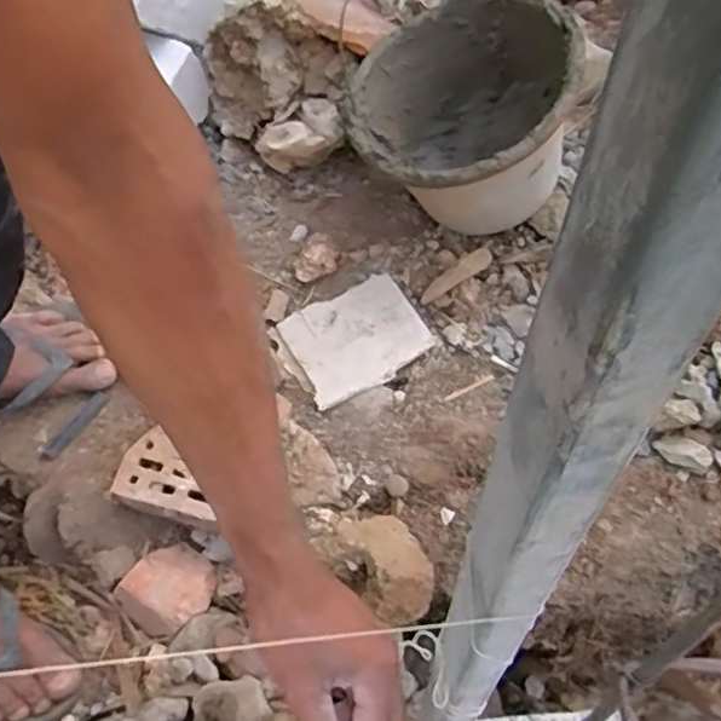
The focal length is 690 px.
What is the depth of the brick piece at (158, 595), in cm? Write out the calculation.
Endpoints: (203, 556), (136, 624)
Real size ≈ 9.6 cm
Size in pixels = √((203 - 136)² + (624 - 556)²) = 95 px
Distance = focal length × real size / size in pixels = 690 × 9.6 / 95 = 69.7 cm
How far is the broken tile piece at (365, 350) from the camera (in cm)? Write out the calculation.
Endpoints: (300, 369), (412, 306)
Real size ≈ 14.8 cm
Size in pixels = √((412 - 300)² + (369 - 306)²) = 129 px
Distance = focal length × real size / size in pixels = 690 × 14.8 / 129 = 79.2 cm
